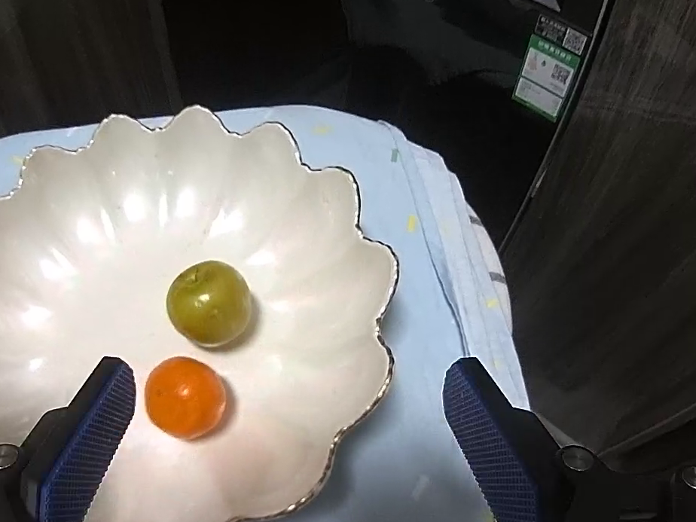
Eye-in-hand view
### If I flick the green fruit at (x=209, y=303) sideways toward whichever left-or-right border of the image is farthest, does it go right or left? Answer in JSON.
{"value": "right"}

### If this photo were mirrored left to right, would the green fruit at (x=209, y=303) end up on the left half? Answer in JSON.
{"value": "no"}

